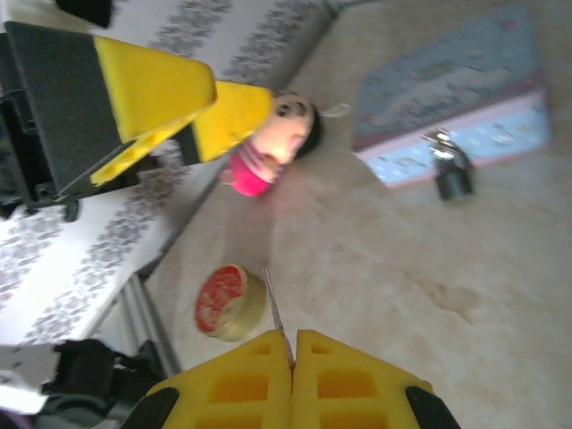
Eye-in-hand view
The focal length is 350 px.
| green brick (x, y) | Not in this picture. |
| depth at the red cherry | Red cherry not visible. |
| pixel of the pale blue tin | (447,89) |
